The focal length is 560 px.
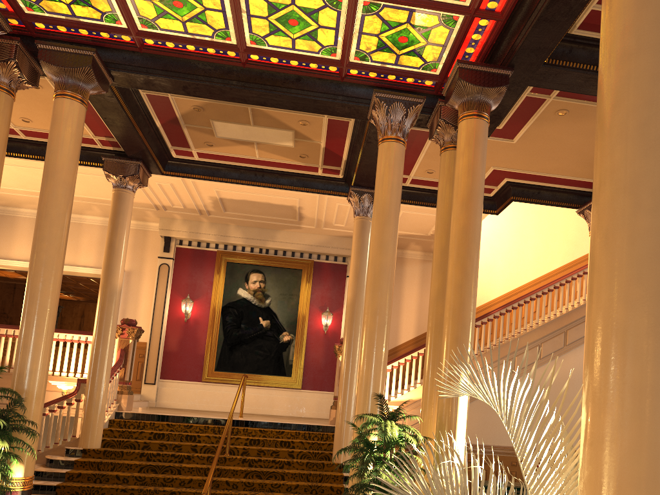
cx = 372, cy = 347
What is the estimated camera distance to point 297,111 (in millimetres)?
7644

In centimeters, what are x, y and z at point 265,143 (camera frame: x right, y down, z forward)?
(-186, -340, 934)

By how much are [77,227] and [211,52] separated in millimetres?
9499

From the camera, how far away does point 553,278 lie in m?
16.2

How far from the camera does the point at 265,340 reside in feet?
48.1

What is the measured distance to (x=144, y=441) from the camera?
381 inches

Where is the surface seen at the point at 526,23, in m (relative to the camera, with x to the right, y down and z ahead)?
(1.51, -3.31, 5.72)

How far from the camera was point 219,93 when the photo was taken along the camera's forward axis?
288 inches

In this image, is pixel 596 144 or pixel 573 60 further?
pixel 573 60

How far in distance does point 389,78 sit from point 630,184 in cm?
664

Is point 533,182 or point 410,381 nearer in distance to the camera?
point 533,182

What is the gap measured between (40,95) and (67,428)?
17.1 ft

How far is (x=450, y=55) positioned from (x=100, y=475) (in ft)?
25.3

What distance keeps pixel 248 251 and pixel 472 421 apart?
752cm

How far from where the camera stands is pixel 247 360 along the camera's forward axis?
14.6 metres

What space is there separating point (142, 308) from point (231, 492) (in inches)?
304

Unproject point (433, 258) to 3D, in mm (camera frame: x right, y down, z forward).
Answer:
(745, -1137, 7193)

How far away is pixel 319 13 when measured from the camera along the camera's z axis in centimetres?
610

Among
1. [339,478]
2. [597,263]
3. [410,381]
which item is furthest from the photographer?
[410,381]

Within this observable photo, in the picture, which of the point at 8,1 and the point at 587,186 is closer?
the point at 8,1

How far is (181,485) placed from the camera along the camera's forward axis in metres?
8.82

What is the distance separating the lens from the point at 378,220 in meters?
7.03

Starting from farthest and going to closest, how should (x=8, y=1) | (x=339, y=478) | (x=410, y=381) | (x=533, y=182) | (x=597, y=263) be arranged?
(x=410, y=381)
(x=533, y=182)
(x=339, y=478)
(x=8, y=1)
(x=597, y=263)
